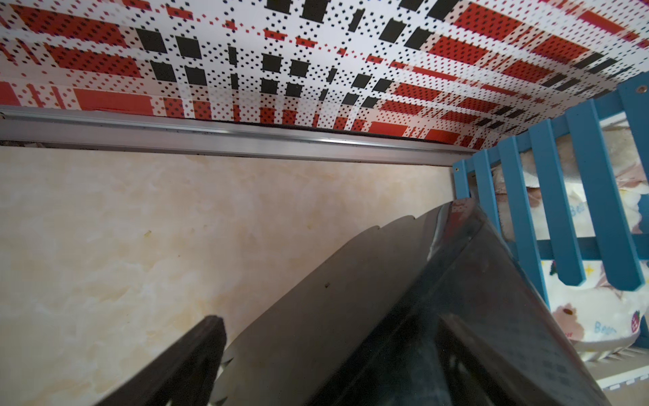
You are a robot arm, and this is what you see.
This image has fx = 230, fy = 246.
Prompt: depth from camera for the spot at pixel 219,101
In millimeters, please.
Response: 286

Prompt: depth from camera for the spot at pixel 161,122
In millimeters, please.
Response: 278

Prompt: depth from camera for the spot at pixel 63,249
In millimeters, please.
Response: 209

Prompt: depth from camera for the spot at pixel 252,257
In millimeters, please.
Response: 259

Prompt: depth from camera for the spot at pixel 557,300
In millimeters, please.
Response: 284

